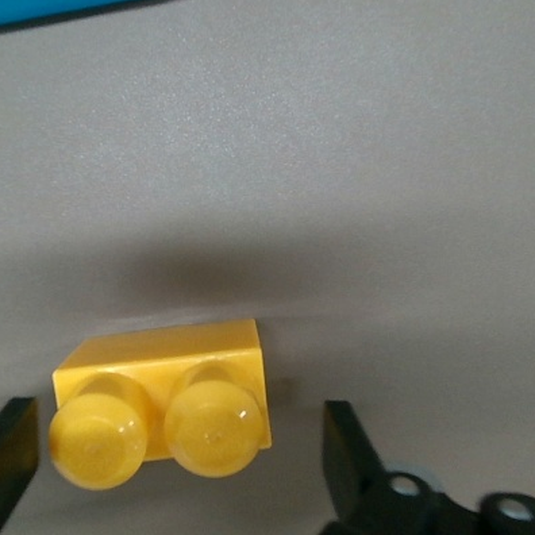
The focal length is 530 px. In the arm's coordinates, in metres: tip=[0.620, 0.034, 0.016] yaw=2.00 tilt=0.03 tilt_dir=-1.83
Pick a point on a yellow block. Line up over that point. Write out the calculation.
Yellow block: at (176, 392)
Spot straight below the gripper: (182, 414)
Error right in the image ≈ -0.001 m
Error up in the image ≈ 0.012 m
Image right, in the arm's axes = (cos(yaw), sin(yaw)) = (cos(2.00), sin(2.00)) = (-0.416, 0.909)
Image up, in the arm's axes = (-sin(yaw), cos(yaw)) = (-0.909, -0.416)
Move = error right · image right + error up · image up = -0.001 · (-0.416, 0.909) + 0.012 · (-0.909, -0.416) = (-0.010, -0.006) m
New position = tip + move = (0.620, 0.034) + (-0.010, -0.006) = (0.610, 0.028) m
Length of the move = √((-0.010)² + (-0.006)²) = 0.012 m
Lined up already (within 0.02 m)? 0.012 < 0.02, so yes
